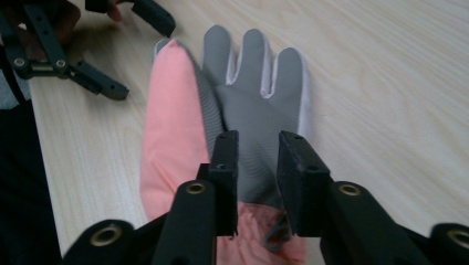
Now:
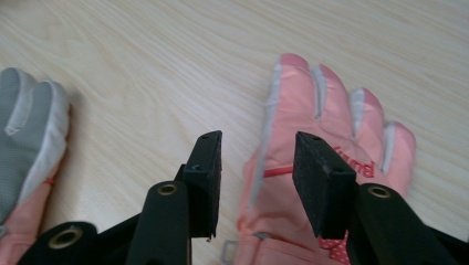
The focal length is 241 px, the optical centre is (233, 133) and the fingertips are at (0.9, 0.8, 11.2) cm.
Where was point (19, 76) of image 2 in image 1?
[263, 38]
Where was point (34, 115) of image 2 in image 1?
[286, 82]
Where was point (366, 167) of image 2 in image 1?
out of view
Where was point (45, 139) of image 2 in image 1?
[302, 110]
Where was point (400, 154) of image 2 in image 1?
out of view
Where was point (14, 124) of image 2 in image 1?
[266, 88]
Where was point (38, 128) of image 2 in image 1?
[293, 97]
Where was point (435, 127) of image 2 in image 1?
out of view
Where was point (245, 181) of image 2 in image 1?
out of view
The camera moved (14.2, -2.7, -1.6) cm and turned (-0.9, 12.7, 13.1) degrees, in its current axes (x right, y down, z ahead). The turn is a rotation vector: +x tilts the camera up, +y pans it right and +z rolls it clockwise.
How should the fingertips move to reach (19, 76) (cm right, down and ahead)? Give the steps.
Same point in image 1: (263, 38)
Lens distortion: small
Corrected for the turn = (263, 38) rotated by (0.9, -12.7, -13.1) degrees = (187, 35)
Disparity in x = 187 − 19 = 168 px
Pixels from centre = 187 − 233 = -46 px
Depth = (focal length × move right − pixels from centre × move ahead) / disparity = (241 × 14.2 − (-46) × (-1.6)) / 168 = (3422.2 − 73.6) / 168 = 3348.6 / 168 = 19.9 cm
Right of the camera ≈ -17.9 cm
Down from the camera ≈ -4.7 cm
From the fingertips = (right, down, depth) − fingertips = (-17.9, -4.7, 19.9) − (0.9, 0.8, 11.2) = (-18.8, -5.5, 8.7) cm
Between the fingers? no
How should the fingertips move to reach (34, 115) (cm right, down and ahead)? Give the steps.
Same point in image 1: (286, 82)
Lens distortion: small
Corrected for the turn = (286, 82) rotated by (0.9, -12.7, -13.1) degrees = (219, 75)
Disparity in x = 219 − 34 = 185 px
Pixels from centre = 219 − 233 = -14 px
Depth = (focal length × move right − pixels from centre × move ahead) / disparity = (241 × 14.2 − (-14) × (-1.6)) / 185 = (3422.2 − 22.4) / 185 = 3399.8 / 185 = 18.4 cm
Right of the camera ≈ -15.4 cm
Down from the camera ≈ -1.4 cm
From the fingertips = (right, down, depth) − fingertips = (-15.4, -1.4, 18.4) − (0.9, 0.8, 11.2) = (-16.3, -2.2, 7.2) cm
Between the fingers? no
